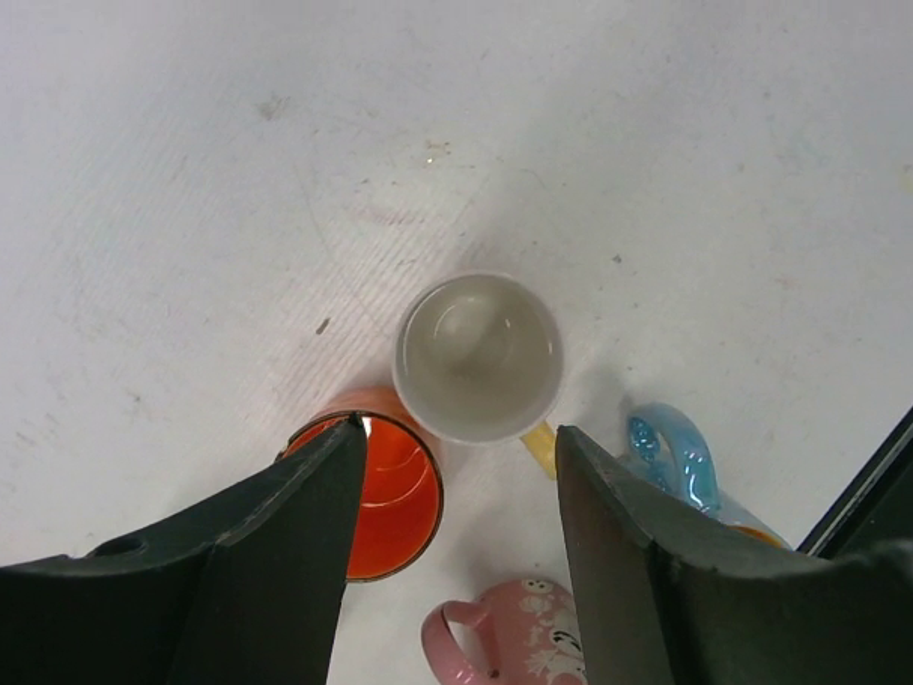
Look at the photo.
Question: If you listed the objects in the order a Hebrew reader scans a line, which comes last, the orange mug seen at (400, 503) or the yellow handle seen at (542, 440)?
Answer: The orange mug.

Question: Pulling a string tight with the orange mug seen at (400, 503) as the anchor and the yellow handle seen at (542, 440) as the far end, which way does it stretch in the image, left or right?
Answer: Right.

